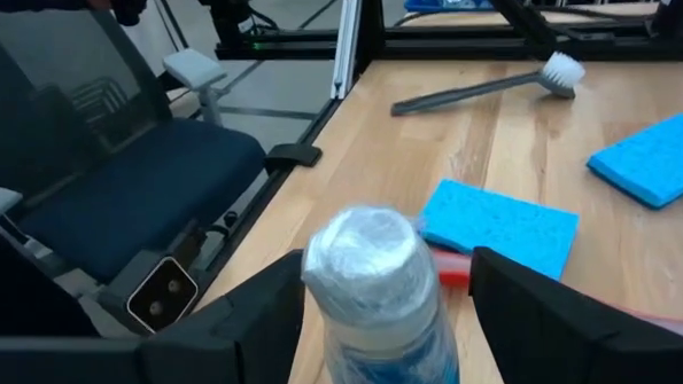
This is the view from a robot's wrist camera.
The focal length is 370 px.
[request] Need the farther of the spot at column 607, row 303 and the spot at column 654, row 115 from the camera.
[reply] the spot at column 654, row 115
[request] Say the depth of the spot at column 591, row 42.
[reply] ~42.3 cm
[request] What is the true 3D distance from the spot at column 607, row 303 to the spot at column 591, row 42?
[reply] ~34.0 cm
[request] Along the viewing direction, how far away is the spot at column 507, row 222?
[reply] ~26.2 cm
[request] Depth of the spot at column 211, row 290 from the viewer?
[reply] ~28.4 cm
